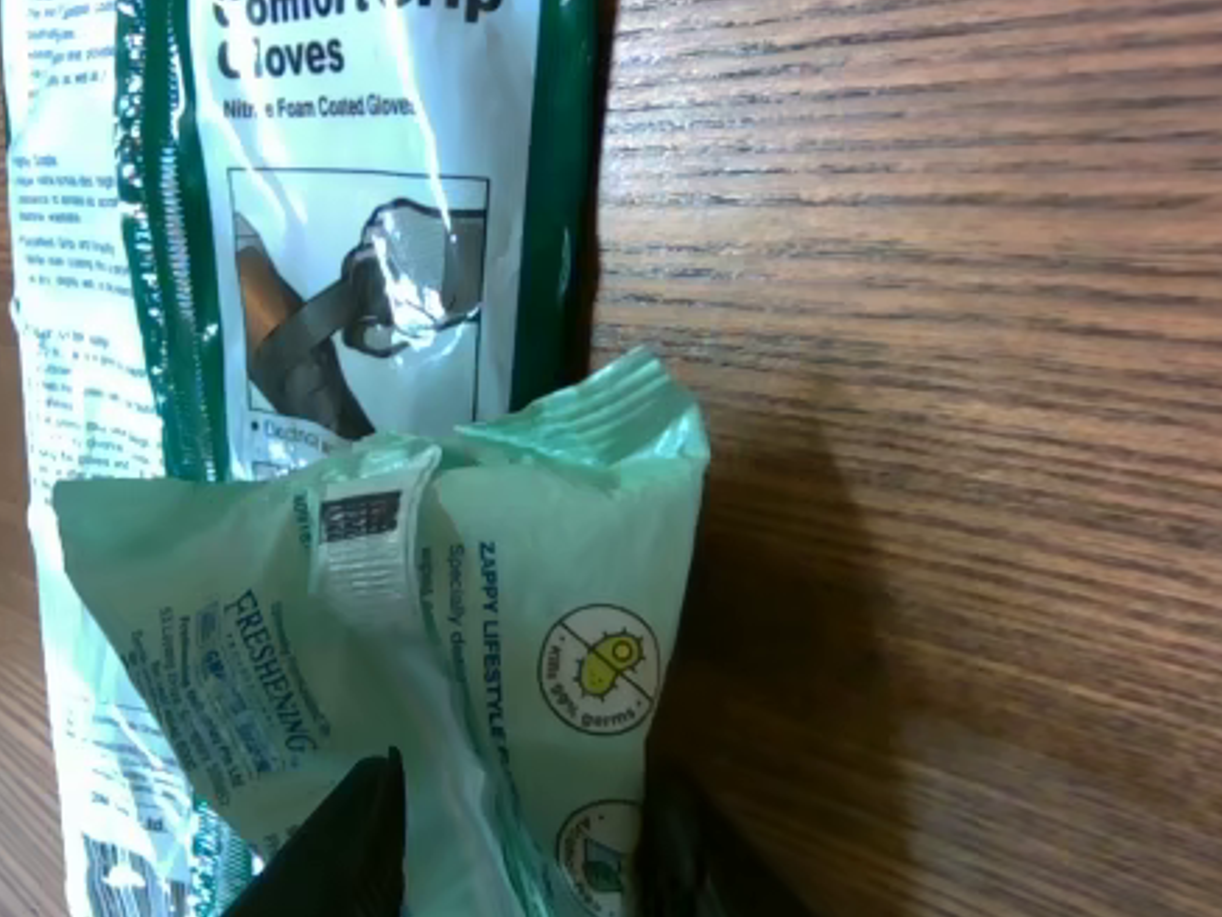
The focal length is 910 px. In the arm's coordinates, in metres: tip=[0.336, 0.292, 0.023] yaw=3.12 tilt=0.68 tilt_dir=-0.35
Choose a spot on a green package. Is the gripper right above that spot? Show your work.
Green package: at (415, 596)
Spot straight below the gripper: (520, 800)
Offset right in the image ≈ -0.007 m
Offset up in the image ≈ 0.023 m
Image right, in the arm's axes = (cos(yaw), sin(yaw)) = (cos(3.12), sin(3.12)) = (-1.000, 0.022)
Image up, in the arm's axes = (-sin(yaw), cos(yaw)) = (-0.022, -1.000)
Move = offset right * image right + offset up * image up = -0.007 * (-1.000, 0.022) + 0.023 * (-0.022, -1.000) = (0.006, -0.023) m
New position = tip + move = (0.336, 0.292) + (0.006, -0.023) = (0.342, 0.269) m
Length of the move = sqrt(0.006^2 + (-0.023)^2) = 0.024 m
Lined up (within 0.02 m)? 0.024 >= 0.02, so no
